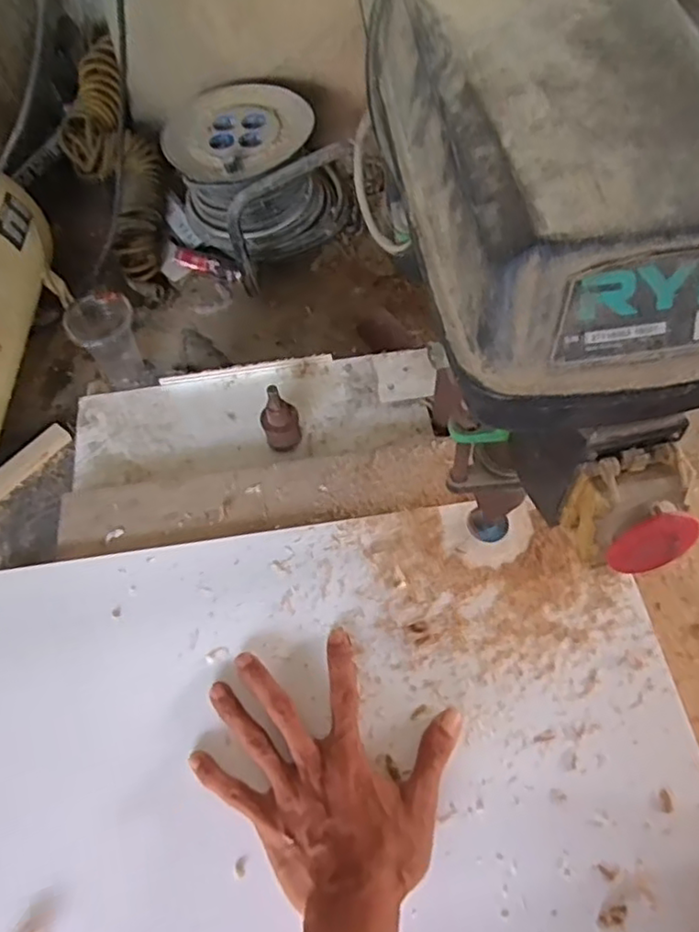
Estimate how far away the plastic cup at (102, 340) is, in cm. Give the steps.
Opposite edges: (91, 293), (117, 390)
Actual size ~ 14.1 cm
Size in pixels = sqrt((117 - 91)**2 + (390 - 293)**2) = 100 px
Focal length ~ 660 px
Depth = focal length * actual size / size in pixels = 660 * 14.1 / 100 = 93.1 cm
